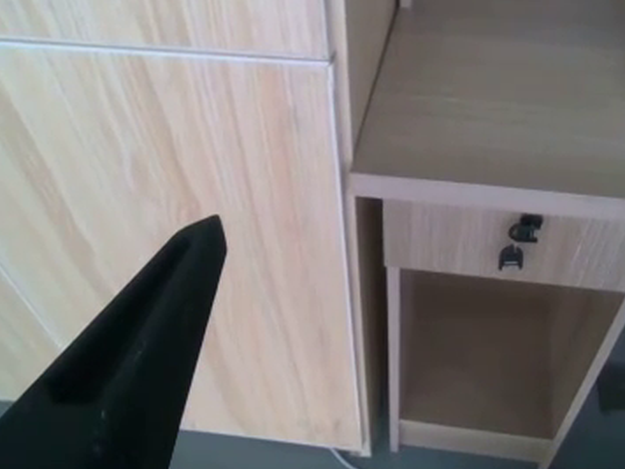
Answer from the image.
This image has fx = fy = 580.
Q: Which one is farther, camera-wise: the surface at (255,401) or the surface at (502,162)?
A: The surface at (255,401).
Q: Looking at this photo, what's the depth of the surface at (169,399) (cm)?
A: 10.4 cm.
Q: What's the range from the camera to the surface at (44,425) (cm)?
A: 8.2 cm.
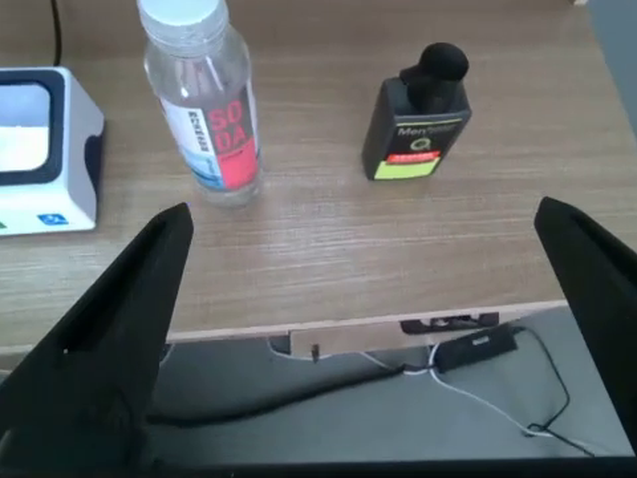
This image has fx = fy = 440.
Q: Which one is farther, camera-wise: the surface at (416,31) or the surface at (59,409)?
A: The surface at (416,31).
Q: Looking at this photo, what's the depth of the surface at (169,404) (cm)?
A: 95.3 cm.
Q: What's the range from the camera to the surface at (612,114) (cm)?
A: 45.4 cm.
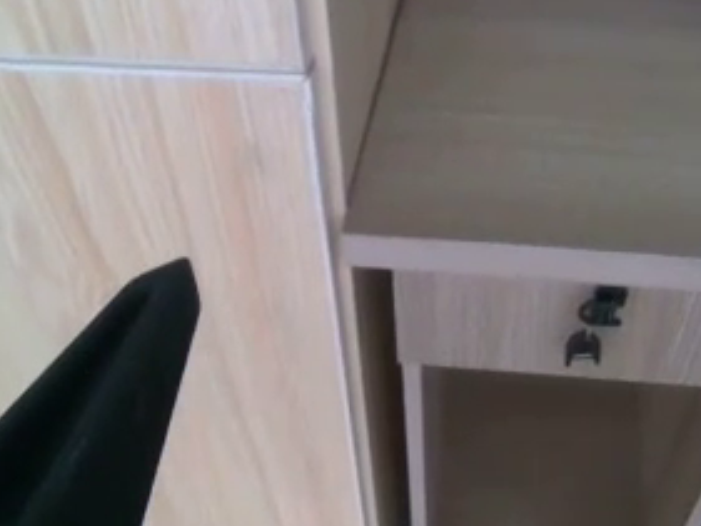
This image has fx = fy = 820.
Q: Looking at this photo, what's the depth of the surface at (659,425) (cm)?
A: 87.1 cm.
Q: What's the range from the camera to the surface at (3,223) (cm)?
A: 52.9 cm.
